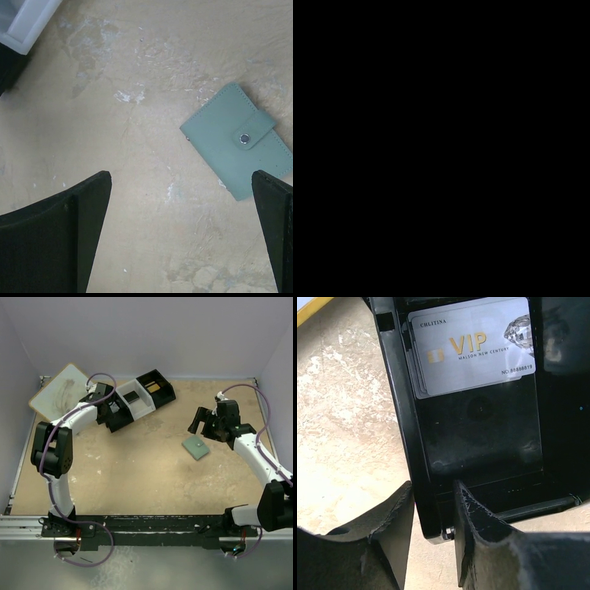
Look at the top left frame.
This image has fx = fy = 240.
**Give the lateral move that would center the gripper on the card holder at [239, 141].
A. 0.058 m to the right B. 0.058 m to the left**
A.

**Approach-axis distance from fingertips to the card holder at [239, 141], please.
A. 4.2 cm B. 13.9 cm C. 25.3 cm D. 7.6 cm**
D.

